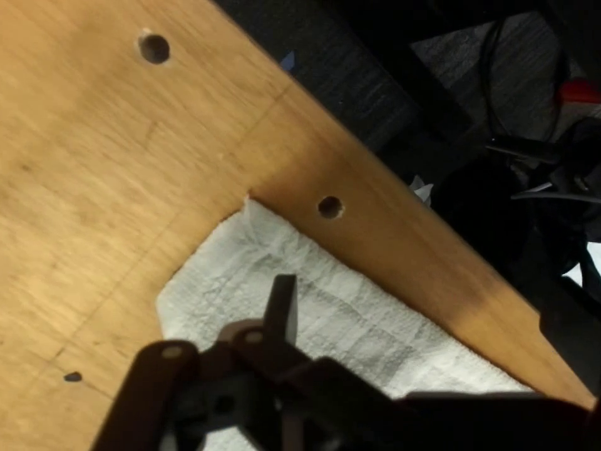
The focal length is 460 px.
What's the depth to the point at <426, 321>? 193 millimeters
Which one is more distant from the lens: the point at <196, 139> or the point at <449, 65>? The point at <449, 65>
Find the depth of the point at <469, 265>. 188 millimeters
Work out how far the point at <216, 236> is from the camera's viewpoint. 175 millimeters
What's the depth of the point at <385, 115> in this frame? 987 millimeters
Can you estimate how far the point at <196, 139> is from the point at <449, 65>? 912 millimeters
